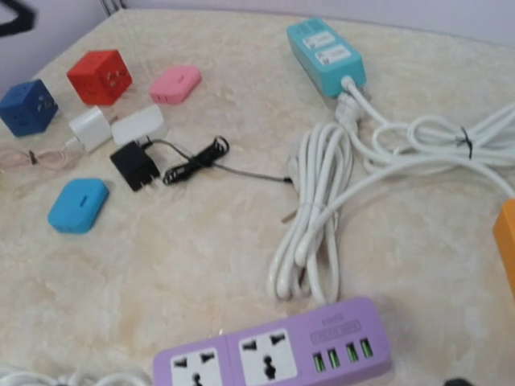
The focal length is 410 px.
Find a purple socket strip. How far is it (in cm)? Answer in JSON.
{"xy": [273, 354], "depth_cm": 25.7}
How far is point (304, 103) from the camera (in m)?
0.461
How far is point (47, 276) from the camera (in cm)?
38.4
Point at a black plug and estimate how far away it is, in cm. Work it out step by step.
Location: (134, 166)
Endpoints: (121, 175), (149, 156)
Size in the image = √((149 − 121)² + (175 − 156)²) = 34 px
Physical size ≈ 3.4 cm
Depth = focal length × physical size ÷ size in the image = 410 × 3.4 ÷ 34 = 41.0 cm
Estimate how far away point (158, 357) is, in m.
0.273
